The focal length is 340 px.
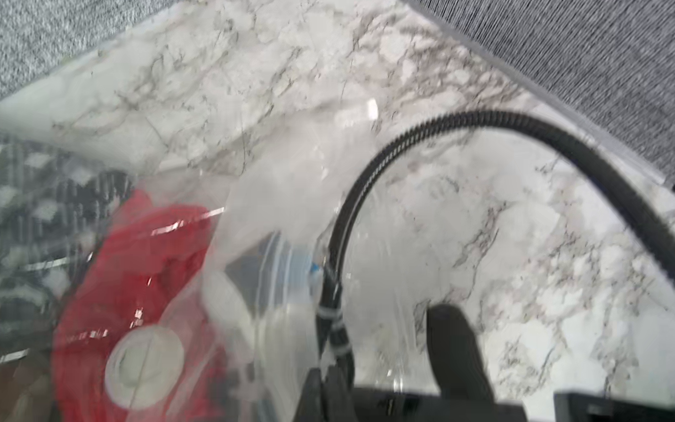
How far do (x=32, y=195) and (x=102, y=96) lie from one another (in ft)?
0.519

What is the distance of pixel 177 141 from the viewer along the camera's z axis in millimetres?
354

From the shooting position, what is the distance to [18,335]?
9.02 inches

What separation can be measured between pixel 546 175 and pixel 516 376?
8.34 inches

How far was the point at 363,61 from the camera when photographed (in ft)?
1.400

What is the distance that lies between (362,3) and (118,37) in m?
0.327

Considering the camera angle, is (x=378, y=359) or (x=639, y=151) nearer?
(x=378, y=359)

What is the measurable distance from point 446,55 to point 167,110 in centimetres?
36.2

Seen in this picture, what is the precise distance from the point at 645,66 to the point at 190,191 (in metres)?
0.536

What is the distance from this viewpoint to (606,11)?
0.399 m

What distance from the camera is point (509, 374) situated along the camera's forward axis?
321 millimetres

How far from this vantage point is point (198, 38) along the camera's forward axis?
406mm

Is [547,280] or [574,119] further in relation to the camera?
[574,119]

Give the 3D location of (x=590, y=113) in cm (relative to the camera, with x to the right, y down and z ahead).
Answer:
(34.5, -12.7, 47.9)

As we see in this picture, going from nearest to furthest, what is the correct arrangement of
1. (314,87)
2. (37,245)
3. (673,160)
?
(37,245), (314,87), (673,160)

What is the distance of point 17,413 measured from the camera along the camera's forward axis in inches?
8.60

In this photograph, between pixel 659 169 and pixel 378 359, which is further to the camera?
pixel 659 169

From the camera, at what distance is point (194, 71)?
0.388 meters

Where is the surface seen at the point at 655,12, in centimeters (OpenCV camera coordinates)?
(33.9, -20.1, 37.4)

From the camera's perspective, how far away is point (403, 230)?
0.355m

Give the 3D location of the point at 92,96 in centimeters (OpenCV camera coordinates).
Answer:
(-28.4, -12.4, 36.1)

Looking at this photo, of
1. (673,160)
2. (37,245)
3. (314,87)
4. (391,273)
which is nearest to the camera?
(37,245)

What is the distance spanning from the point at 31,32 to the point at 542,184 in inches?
24.09
